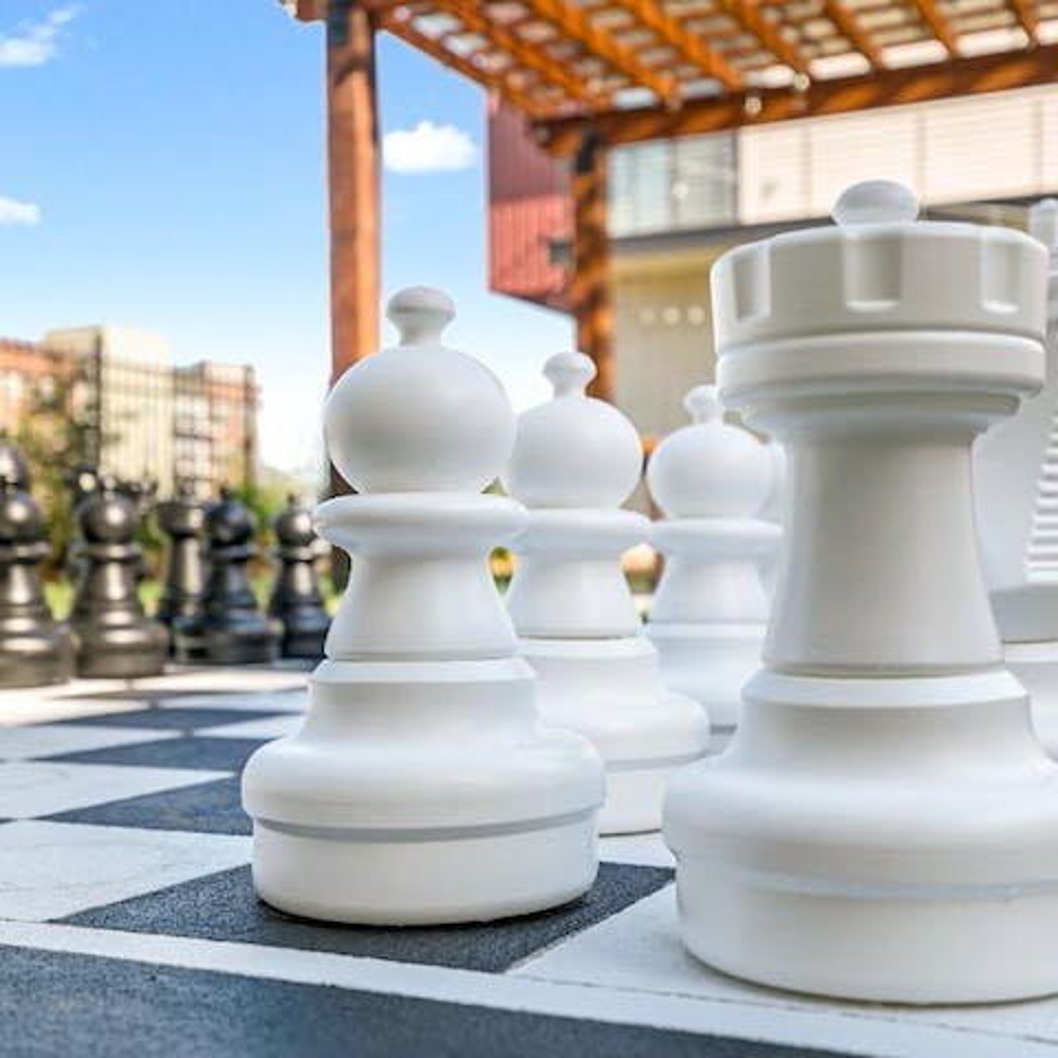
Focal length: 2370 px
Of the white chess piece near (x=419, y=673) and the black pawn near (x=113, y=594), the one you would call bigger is the white chess piece.
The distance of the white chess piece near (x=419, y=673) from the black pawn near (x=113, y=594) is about 2.58 metres.
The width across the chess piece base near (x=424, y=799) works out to 0.25 metres.
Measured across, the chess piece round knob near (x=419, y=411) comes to 0.13 metres.
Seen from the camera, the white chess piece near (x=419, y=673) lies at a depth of 1.69 metres.
